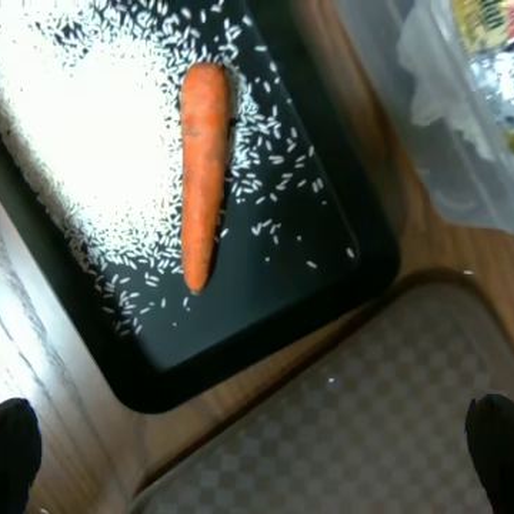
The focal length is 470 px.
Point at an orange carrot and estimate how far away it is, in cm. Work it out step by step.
Position in the image: (202, 170)
Endpoints: (205, 63), (205, 284)
Span in pixels = 284 - 63 = 221 px
Actual span ≈ 12.9 cm
Distance = focal length · actual span / span in pixels = 470 · 12.9 / 221 = 27.4 cm
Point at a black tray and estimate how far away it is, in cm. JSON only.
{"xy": [261, 329], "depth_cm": 30.3}
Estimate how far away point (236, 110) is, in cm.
28.8
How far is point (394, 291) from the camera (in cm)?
32.0
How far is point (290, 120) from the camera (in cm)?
29.4
